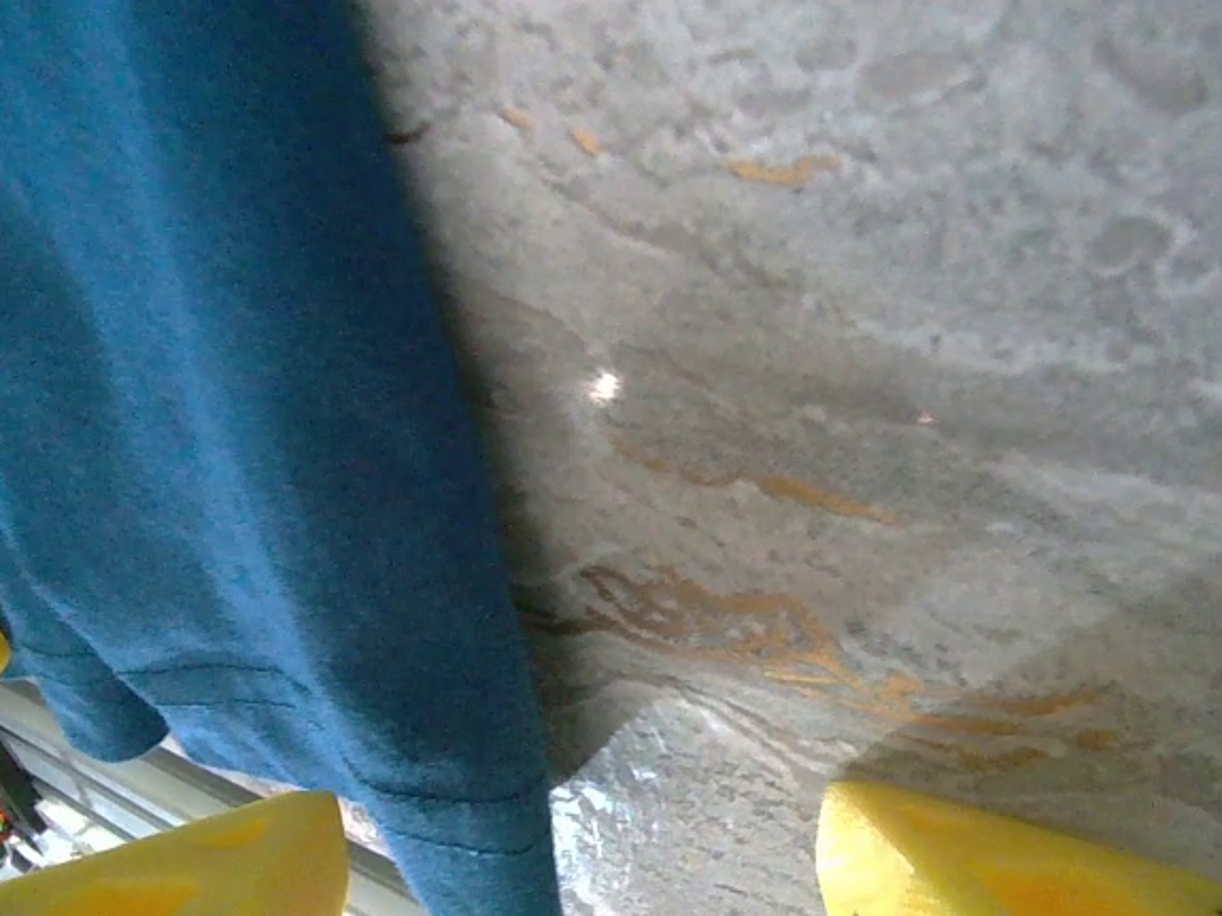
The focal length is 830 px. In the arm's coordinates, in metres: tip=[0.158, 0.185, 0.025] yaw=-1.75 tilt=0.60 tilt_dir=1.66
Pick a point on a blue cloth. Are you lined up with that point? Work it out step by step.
Blue cloth: at (185, 455)
Where the gripper would land if lowered straight down: (649, 736)
Offset right in the image ≈ -0.067 m
Offset up in the image ≈ 0.026 m
Image right, in the arm's axes = (cos(yaw), sin(yaw)) = (cos(-1.75), sin(-1.75)) = (-0.178, -0.984)
Image up, in the arm's axes = (-sin(yaw), cos(yaw)) = (0.984, -0.178)
Move = offset right × image right + offset up × image up = -0.067 × (-0.178, -0.984) + 0.026 × (0.984, -0.178) = (0.038, 0.061) m
Target = tip + move = (0.158, 0.185) + (0.038, 0.061) = (0.196, 0.246) m
Length of the move = √(0.038² + 0.061²) = 0.072 m
Lined up (within 0.02 m)? 0.072 ≥ 0.02, so no
